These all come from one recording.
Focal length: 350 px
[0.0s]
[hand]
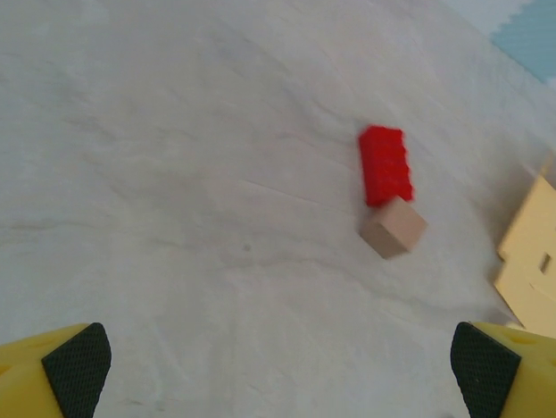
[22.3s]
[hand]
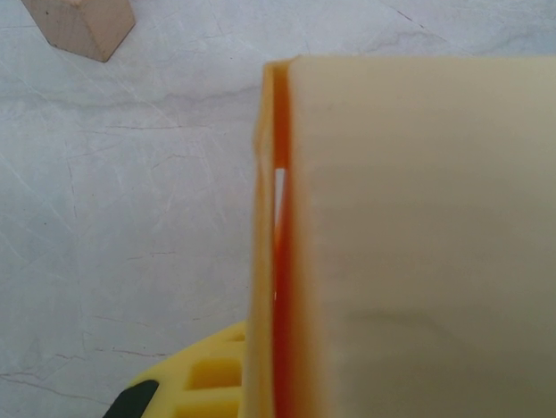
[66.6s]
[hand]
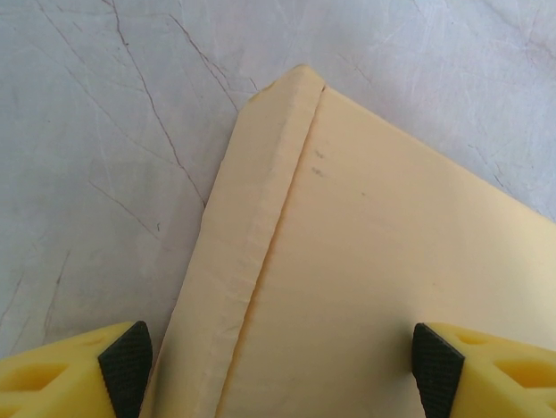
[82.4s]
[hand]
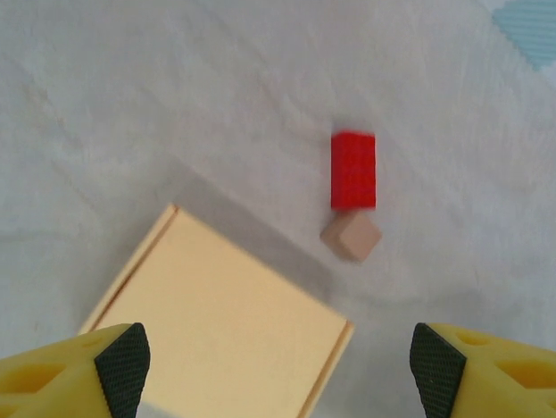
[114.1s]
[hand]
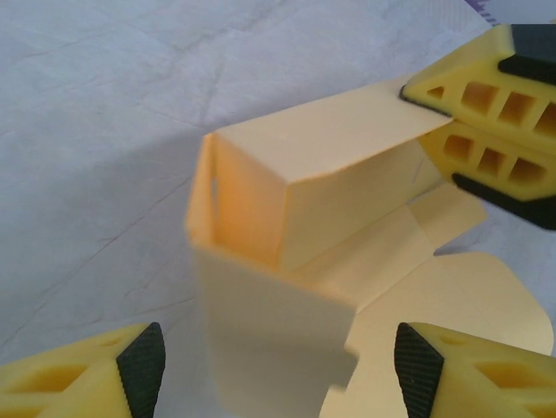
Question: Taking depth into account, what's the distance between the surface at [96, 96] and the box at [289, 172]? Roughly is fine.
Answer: 17 cm

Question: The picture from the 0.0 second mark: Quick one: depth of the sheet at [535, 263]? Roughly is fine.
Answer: 31 cm

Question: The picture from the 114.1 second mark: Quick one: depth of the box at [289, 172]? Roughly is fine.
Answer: 9 cm

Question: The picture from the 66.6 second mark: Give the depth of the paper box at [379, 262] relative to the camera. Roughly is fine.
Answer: 9 cm

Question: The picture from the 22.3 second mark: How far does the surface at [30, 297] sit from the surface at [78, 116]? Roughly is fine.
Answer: 8 cm

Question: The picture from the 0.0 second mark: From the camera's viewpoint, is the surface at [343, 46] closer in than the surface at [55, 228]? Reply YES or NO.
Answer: NO

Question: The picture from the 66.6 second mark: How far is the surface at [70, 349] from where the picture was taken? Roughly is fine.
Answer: 7 cm

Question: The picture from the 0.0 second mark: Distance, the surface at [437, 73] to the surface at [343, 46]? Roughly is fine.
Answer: 11 cm

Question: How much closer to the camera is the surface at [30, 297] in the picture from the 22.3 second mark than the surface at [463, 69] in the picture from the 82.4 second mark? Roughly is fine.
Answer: 24 cm

